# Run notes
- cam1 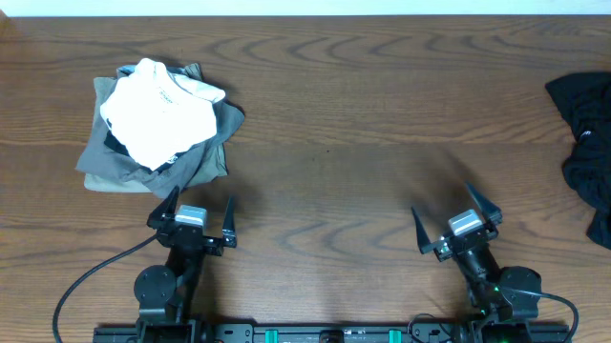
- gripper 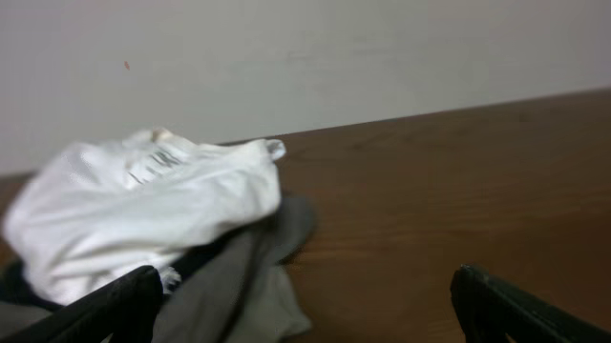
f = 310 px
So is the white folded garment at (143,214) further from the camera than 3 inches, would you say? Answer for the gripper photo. yes
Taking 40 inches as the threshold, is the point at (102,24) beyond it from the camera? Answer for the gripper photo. no
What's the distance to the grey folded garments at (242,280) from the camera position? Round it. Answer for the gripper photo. approximately 9 inches
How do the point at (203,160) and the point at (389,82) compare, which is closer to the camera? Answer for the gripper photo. the point at (203,160)
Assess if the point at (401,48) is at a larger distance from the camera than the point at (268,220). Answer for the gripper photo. yes
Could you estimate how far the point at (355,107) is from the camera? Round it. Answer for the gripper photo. approximately 24 inches
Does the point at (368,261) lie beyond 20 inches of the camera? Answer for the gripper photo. no
